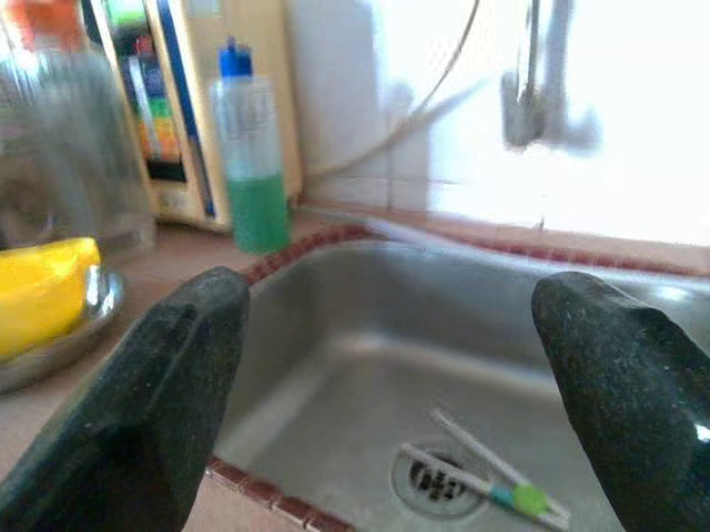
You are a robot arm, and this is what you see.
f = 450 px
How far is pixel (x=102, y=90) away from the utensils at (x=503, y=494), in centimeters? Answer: 52.9 cm
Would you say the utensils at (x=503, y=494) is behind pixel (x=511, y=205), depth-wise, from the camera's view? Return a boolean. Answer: false
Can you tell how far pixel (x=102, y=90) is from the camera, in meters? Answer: 0.435 m
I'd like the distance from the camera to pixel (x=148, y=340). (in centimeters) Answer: 6.6 cm
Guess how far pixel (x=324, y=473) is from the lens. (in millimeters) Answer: 409 mm
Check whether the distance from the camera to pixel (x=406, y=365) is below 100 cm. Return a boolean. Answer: true
